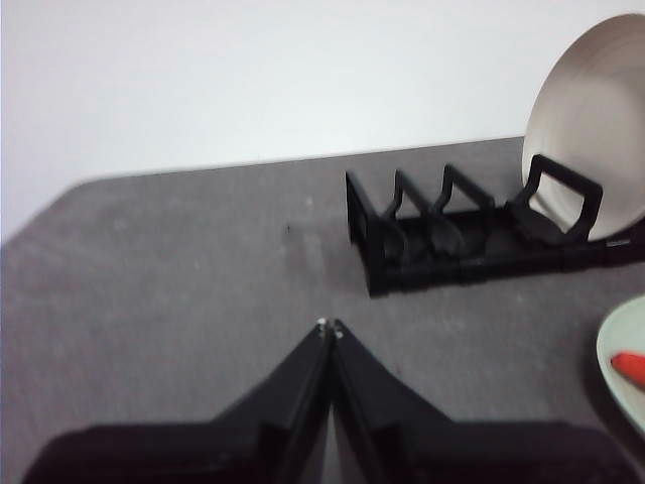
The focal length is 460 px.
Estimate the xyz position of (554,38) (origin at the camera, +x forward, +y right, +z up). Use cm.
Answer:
(74.9, 36.6, 33.2)

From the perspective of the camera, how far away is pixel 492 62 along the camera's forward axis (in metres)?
0.755

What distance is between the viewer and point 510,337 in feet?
1.115

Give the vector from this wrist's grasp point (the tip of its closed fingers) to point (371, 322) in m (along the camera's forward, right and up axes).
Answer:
(0.235, 0.033, -0.037)

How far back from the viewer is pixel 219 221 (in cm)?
56.9

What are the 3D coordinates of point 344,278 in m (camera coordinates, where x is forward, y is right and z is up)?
(0.429, 0.013, -0.034)

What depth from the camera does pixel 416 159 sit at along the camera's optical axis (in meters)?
0.733

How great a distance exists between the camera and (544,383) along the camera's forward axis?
0.298 meters

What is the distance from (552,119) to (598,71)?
6.3 cm

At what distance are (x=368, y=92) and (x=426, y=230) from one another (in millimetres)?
431

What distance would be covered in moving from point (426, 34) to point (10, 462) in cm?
73.1

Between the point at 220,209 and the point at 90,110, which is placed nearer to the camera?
the point at 220,209

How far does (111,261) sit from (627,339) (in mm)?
471

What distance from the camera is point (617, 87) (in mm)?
429

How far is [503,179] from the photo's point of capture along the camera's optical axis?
2.060ft

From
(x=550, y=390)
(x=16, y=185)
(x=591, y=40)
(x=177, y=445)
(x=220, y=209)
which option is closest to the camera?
(x=177, y=445)

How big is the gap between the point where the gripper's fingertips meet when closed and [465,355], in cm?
22.3

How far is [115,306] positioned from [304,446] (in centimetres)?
37.9

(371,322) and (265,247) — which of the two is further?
(265,247)

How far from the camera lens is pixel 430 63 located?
74.5cm

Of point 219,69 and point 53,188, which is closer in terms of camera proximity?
point 219,69

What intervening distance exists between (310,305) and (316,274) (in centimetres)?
5.0

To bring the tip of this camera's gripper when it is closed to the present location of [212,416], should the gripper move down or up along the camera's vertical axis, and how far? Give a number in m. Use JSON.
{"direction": "down", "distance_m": 0.085}

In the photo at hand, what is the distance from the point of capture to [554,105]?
489 mm

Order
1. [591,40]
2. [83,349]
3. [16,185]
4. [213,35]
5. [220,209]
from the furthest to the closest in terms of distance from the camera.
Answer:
1. [16,185]
2. [213,35]
3. [220,209]
4. [591,40]
5. [83,349]

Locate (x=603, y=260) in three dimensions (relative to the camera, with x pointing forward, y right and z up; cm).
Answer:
(41.1, 24.4, -1.6)

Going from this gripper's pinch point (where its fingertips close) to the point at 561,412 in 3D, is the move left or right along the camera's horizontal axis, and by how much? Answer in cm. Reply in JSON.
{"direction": "right", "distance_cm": 13.9}
